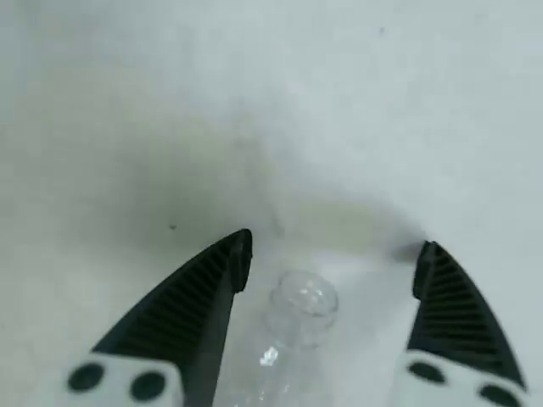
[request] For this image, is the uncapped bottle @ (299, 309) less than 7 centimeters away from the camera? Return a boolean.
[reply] false
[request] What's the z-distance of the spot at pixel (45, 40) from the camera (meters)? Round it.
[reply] 0.12 meters
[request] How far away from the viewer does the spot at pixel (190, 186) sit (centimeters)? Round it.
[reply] 14 centimeters
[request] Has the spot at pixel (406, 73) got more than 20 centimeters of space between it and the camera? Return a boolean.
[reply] false
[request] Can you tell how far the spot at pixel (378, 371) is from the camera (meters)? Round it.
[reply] 0.17 meters
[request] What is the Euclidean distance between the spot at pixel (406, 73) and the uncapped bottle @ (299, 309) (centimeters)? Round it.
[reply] 10 centimeters
